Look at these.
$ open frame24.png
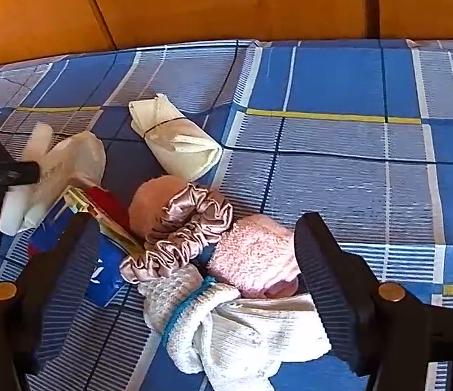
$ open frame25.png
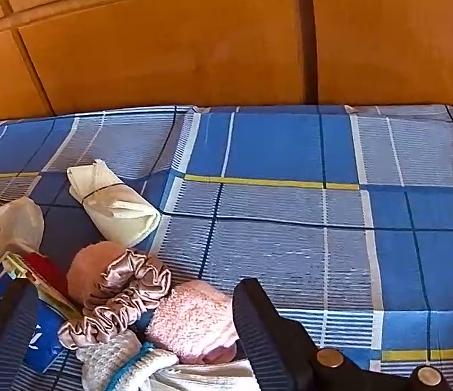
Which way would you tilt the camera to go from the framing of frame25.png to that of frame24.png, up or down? down
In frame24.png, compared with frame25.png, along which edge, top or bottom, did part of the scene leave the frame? top
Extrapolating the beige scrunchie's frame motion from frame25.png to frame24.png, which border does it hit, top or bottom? top
